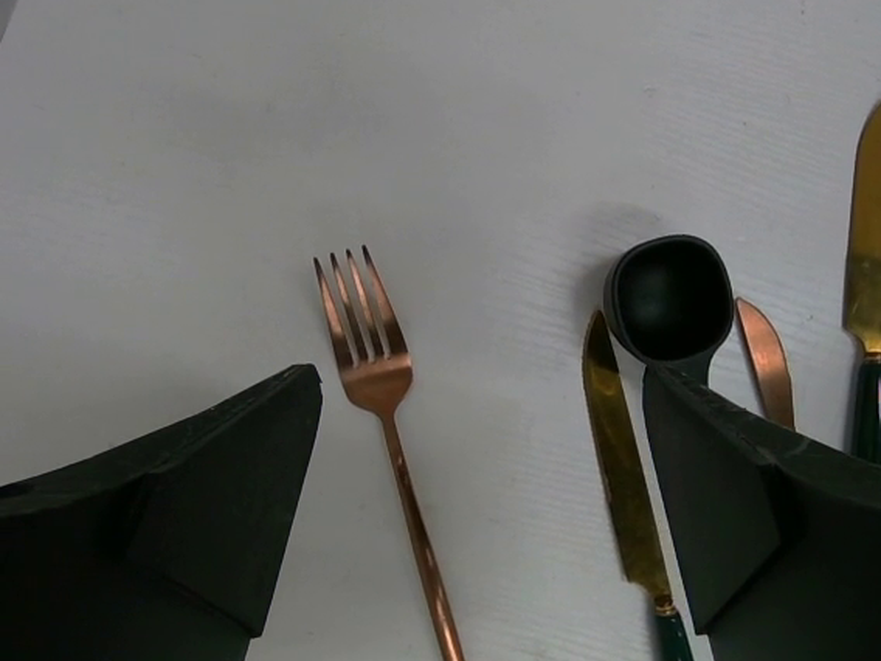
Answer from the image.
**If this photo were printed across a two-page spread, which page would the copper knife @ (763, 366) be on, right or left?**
right

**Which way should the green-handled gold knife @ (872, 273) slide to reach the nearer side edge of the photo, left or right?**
right

